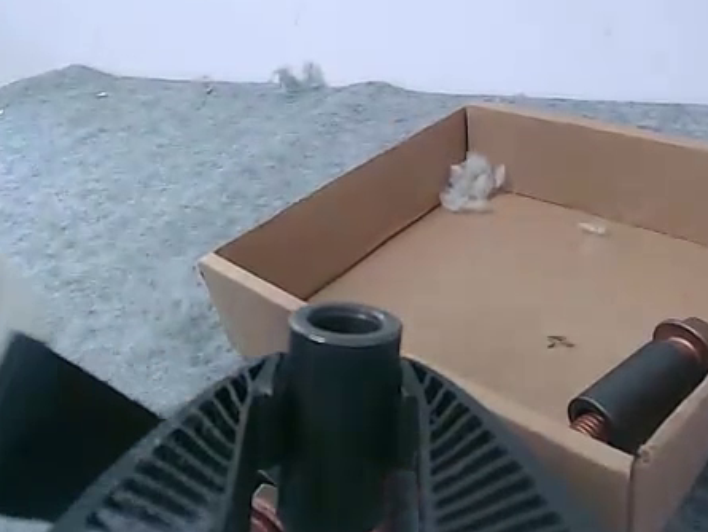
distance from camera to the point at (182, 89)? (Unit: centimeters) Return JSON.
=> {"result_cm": 58.2}
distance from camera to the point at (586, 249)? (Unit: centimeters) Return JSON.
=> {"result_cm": 28.3}
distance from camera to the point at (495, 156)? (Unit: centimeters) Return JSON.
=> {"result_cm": 32.1}
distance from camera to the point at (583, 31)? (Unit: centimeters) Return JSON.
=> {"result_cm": 40.9}
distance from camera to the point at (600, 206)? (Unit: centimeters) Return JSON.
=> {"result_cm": 29.6}
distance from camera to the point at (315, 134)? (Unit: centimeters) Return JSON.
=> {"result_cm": 44.7}
